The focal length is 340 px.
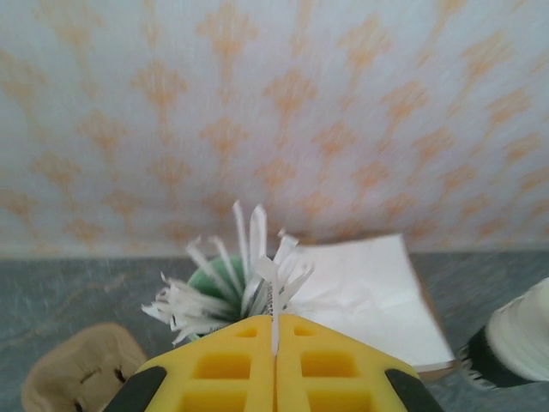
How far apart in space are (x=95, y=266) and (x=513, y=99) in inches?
24.83

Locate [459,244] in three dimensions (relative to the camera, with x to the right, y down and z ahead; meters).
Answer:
(0.369, 0.073, 0.654)

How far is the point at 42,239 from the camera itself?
525mm

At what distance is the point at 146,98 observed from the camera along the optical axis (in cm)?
37.2

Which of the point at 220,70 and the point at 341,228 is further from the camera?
the point at 341,228

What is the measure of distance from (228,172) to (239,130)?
0.072 metres

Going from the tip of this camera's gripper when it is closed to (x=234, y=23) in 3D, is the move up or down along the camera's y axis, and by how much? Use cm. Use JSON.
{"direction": "up", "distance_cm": 21.2}

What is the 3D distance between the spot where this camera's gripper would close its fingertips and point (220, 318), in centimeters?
26.4

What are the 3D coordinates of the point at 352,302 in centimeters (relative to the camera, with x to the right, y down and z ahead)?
(12.0, 13.9, 48.8)

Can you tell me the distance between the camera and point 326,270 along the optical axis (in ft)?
1.706

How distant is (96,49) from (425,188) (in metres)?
0.480

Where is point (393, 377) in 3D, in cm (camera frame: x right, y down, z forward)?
(2.2, 3.1, 6.0)

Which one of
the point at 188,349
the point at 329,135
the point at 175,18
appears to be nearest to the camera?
the point at 188,349

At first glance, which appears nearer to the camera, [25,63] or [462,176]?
[25,63]

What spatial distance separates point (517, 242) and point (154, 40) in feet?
2.447

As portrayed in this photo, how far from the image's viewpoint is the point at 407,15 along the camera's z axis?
0.335 metres

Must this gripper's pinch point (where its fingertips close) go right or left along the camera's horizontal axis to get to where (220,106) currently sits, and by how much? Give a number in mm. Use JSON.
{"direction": "left", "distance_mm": 59}

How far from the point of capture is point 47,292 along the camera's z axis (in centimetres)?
48.6

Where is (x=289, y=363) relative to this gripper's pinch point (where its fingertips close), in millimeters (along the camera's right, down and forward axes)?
(3, -4, -28)

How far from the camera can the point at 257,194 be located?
1.647 ft

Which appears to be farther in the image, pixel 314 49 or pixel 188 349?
pixel 314 49

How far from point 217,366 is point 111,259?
525 mm

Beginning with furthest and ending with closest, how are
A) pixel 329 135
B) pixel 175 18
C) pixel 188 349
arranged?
1. pixel 329 135
2. pixel 175 18
3. pixel 188 349

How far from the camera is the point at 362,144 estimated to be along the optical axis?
0.454 m

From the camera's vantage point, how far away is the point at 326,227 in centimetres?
57.9

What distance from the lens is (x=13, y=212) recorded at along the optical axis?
1.560 feet

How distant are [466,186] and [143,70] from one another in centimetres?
49.8
